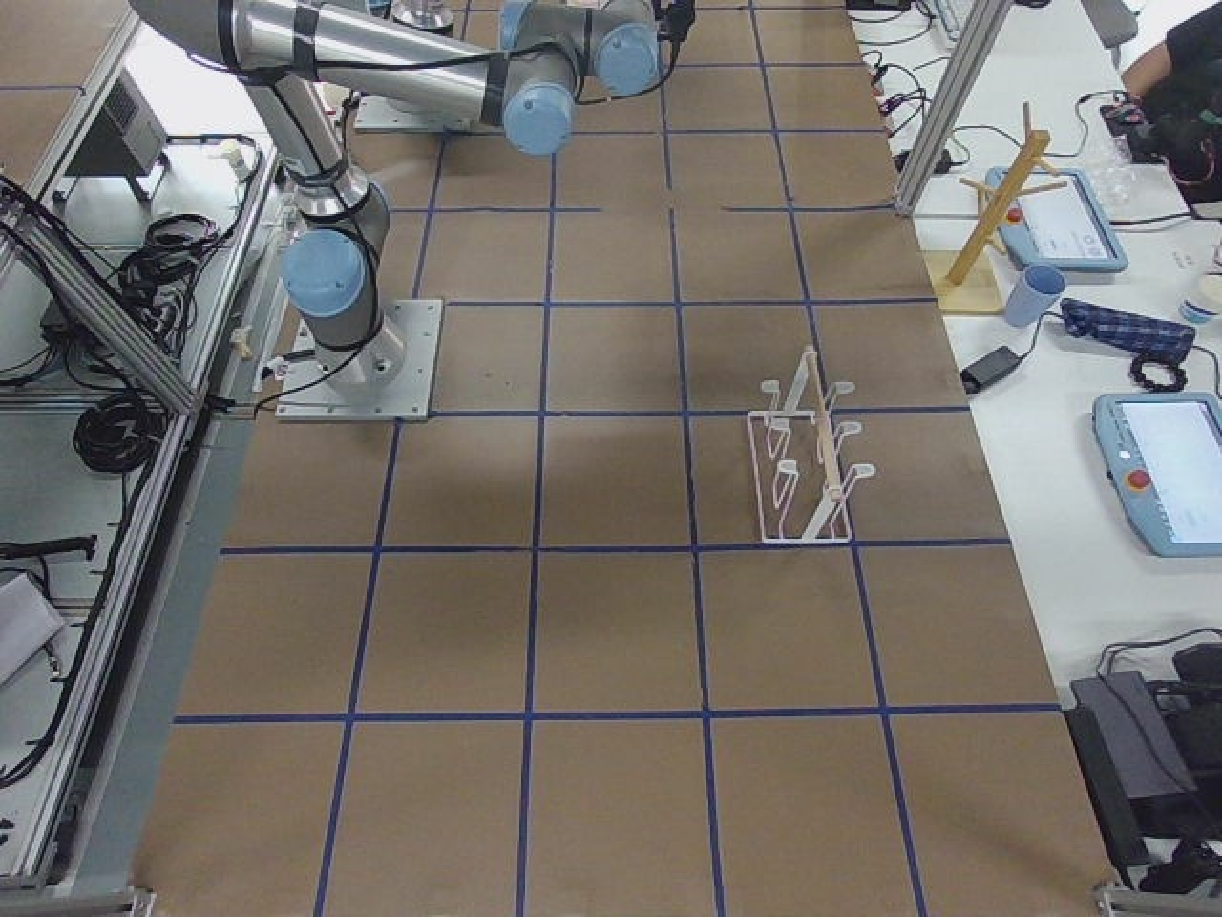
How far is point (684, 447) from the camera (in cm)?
114.6
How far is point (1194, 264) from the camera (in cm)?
144.2
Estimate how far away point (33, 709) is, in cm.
157.0
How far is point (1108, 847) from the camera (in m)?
0.862
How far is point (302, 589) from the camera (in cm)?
103.1
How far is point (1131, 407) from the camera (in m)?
1.224
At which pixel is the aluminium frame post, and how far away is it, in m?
(978, 37), 1.103 m
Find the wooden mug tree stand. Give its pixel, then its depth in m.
(969, 285), 1.394 m
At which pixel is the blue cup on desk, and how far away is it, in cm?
(1039, 285), 130.5 cm
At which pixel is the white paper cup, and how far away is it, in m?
(1198, 314), 1.333 m
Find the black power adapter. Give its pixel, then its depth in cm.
(1005, 360), 129.8 cm
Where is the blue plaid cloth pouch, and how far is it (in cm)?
(1112, 329), 130.8 cm
